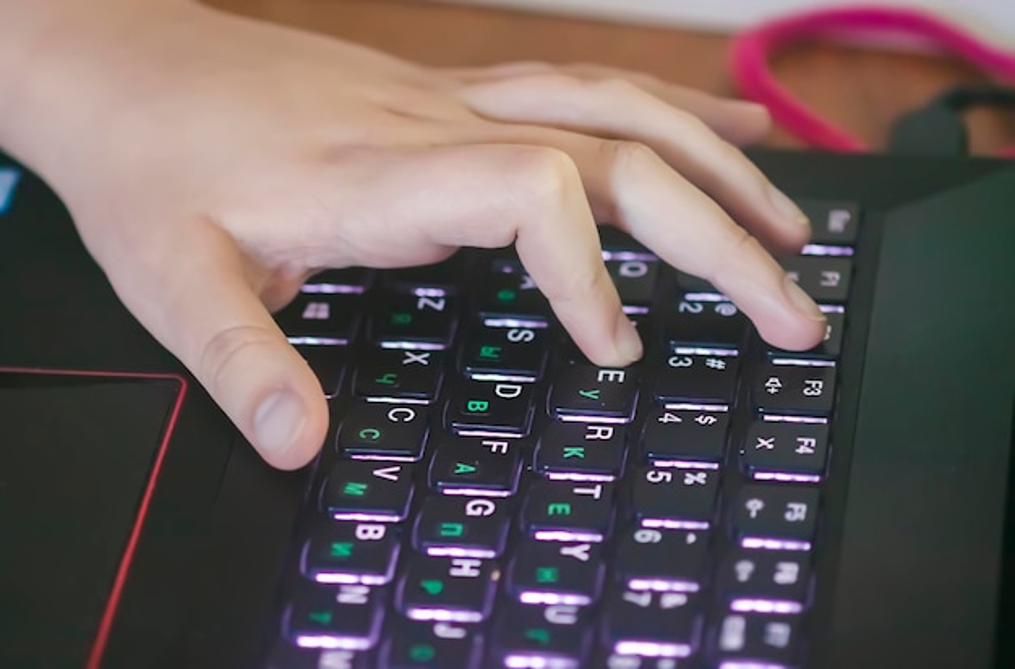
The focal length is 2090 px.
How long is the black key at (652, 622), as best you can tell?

approximately 0.6 inches

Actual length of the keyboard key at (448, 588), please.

approximately 0.6 inches

